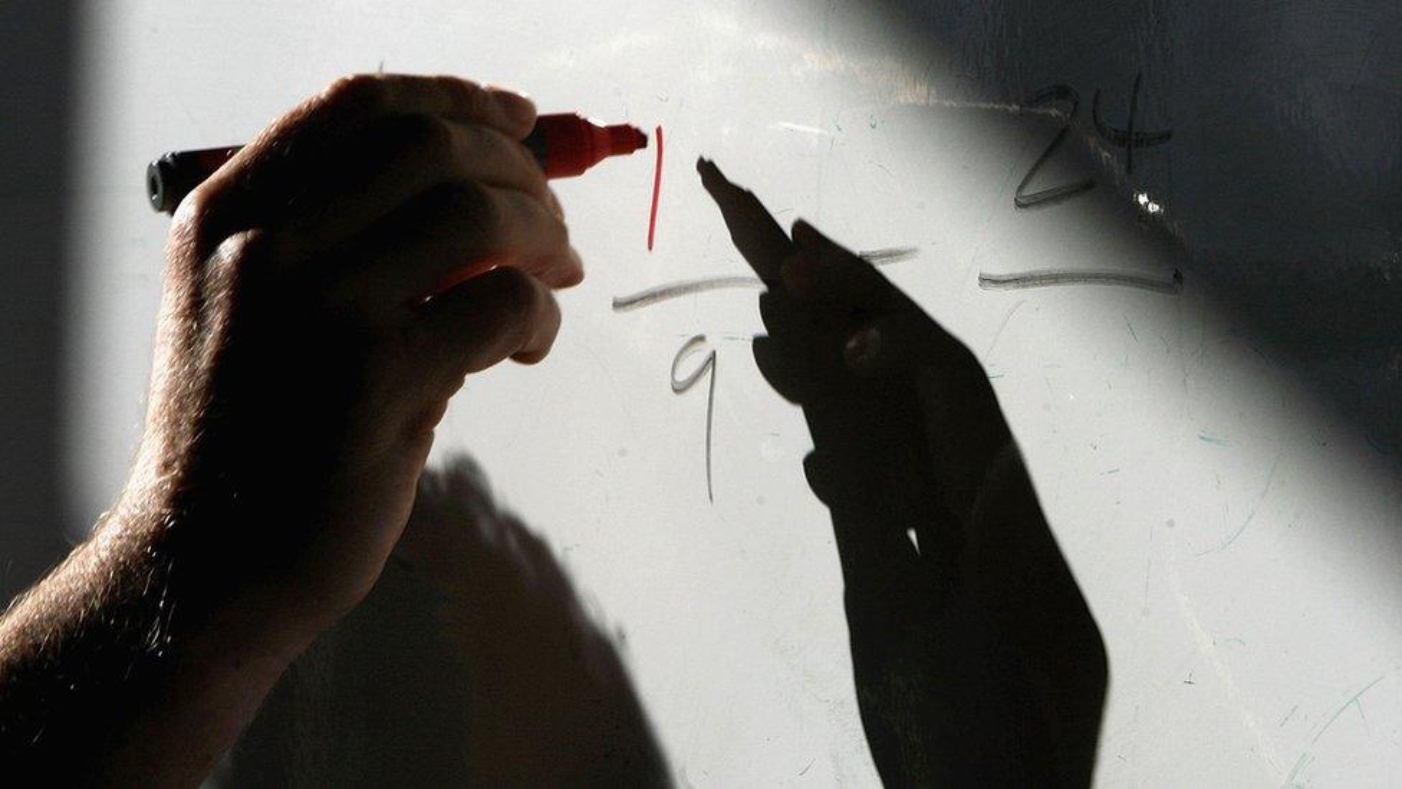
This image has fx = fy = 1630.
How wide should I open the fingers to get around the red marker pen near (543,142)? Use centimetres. around 1.4 cm
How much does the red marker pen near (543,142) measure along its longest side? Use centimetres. around 11.5 cm
